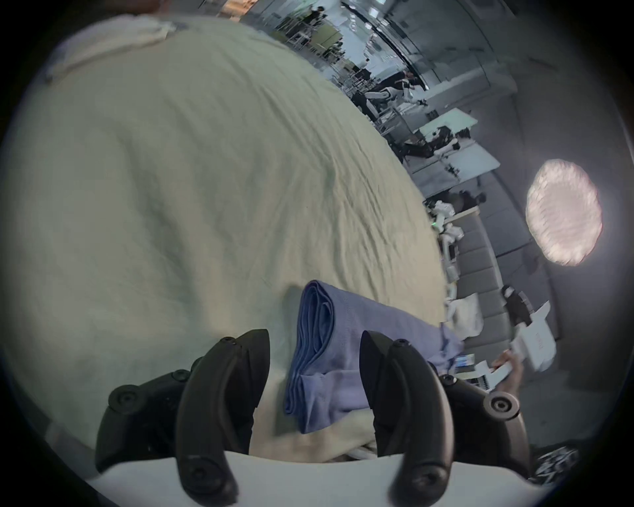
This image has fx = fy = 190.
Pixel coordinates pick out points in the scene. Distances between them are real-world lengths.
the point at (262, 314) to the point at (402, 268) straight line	31.7 cm
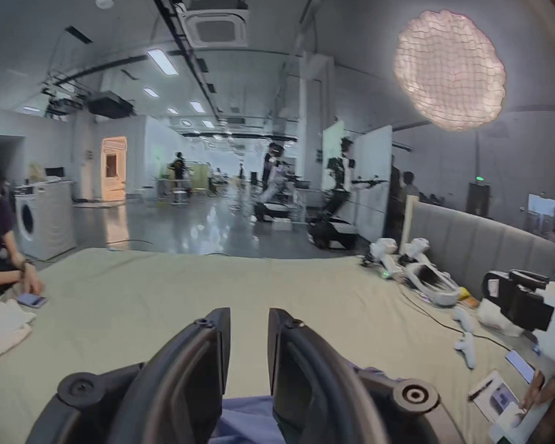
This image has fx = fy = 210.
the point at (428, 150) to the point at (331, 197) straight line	590.3 cm
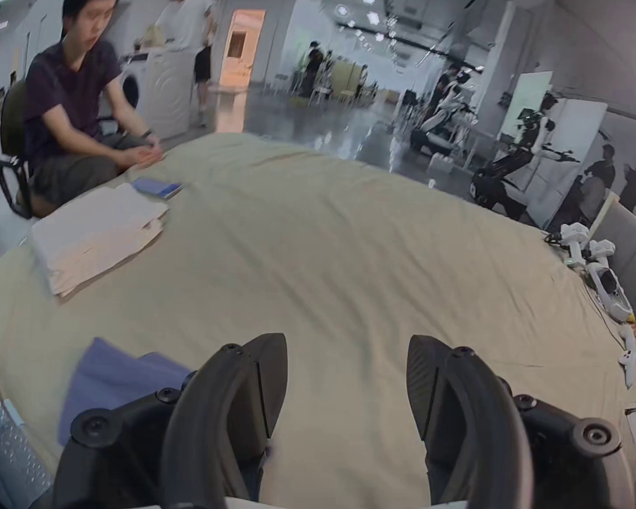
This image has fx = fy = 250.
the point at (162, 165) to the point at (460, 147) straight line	426.1 cm
